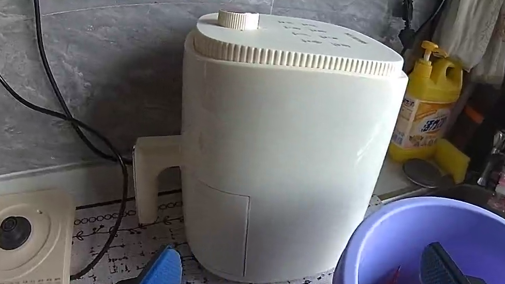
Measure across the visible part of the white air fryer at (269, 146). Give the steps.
Physical span ≈ 19.6 cm
Edges: (181, 113), (374, 187)
Span in pixels = √((374 − 181)² + (187 − 113)²) = 207 px
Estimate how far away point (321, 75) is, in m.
0.215
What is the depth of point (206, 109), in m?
0.232
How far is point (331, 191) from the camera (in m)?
0.283
